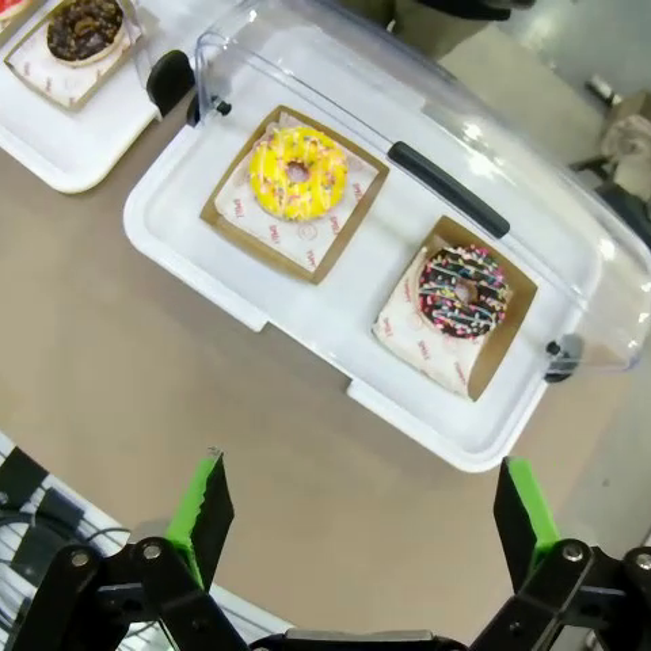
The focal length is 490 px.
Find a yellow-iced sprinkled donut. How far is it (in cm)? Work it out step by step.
Position in the image: (299, 168)
Edge pixels: (250, 173), (346, 173)
Span in pixels = 346 - 250 = 96 px
Real span ≈ 9.1 cm
Distance = focal length * real span / span in pixels = 490 * 9.1 / 96 = 46.4 cm
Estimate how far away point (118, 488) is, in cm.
43.8
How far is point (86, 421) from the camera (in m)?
0.44
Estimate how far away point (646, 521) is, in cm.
148.6
